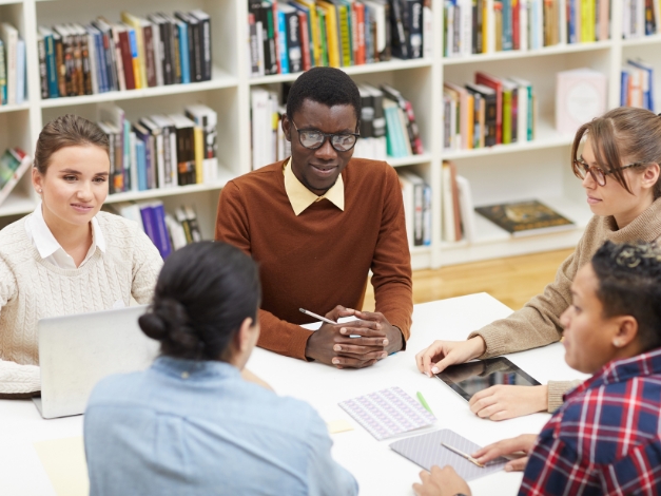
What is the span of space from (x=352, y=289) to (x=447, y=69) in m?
2.13

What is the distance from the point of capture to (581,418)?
142 cm

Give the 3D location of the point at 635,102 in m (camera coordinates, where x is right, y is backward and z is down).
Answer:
(1.33, -4.47, -0.63)

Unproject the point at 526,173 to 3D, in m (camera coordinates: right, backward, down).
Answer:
(0.91, -4.73, -0.34)

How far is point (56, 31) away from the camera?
363 cm

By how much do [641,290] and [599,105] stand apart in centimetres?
312

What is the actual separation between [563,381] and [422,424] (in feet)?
0.95

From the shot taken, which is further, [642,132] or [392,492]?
[642,132]

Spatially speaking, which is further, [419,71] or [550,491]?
[419,71]

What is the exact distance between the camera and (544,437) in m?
1.46

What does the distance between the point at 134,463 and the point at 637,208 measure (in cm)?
124

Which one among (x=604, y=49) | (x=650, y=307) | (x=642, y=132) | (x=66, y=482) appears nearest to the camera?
(x=650, y=307)

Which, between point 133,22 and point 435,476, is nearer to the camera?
point 435,476

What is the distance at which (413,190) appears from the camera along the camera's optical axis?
13.9 ft

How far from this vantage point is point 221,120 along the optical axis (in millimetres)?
4063

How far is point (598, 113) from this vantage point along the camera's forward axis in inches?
173

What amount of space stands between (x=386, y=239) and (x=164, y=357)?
1.22 meters

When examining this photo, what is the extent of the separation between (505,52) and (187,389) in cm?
317

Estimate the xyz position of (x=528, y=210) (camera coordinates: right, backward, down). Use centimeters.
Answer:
(89, -460, -17)

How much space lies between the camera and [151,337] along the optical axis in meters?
1.38

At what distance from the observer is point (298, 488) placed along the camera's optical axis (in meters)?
1.36

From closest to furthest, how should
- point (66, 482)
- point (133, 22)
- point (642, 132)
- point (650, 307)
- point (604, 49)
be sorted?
point (650, 307) < point (66, 482) < point (642, 132) < point (133, 22) < point (604, 49)

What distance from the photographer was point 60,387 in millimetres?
1882
